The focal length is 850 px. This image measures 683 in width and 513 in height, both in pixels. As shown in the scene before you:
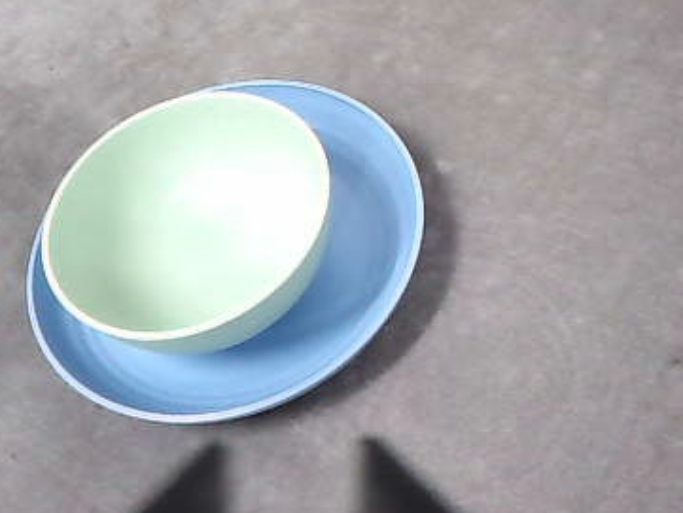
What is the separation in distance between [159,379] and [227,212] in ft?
0.306

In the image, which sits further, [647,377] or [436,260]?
[436,260]

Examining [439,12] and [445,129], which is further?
[439,12]

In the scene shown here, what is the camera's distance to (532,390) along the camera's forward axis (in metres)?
0.363

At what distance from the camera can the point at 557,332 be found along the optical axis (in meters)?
0.376

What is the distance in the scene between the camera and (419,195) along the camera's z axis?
15.90 inches

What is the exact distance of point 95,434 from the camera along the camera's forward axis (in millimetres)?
396

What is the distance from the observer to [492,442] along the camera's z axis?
35.4 cm

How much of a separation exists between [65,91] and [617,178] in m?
0.337

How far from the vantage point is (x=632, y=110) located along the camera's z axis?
43.8 cm

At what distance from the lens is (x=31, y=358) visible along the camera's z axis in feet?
1.401

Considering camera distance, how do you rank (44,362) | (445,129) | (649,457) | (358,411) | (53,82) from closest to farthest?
1. (649,457)
2. (358,411)
3. (44,362)
4. (445,129)
5. (53,82)

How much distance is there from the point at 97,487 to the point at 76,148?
0.712ft

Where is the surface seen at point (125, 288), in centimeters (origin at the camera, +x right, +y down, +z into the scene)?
(-10.5, 1.6, 40.9)

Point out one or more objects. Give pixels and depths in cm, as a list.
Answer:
- bowl (188,216): 43.6 cm
- plate (375,224): 41.8 cm

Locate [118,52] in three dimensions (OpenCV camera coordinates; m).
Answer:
(-0.145, -0.133, 0.548)

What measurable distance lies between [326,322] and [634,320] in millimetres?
133

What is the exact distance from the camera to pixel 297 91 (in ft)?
1.525
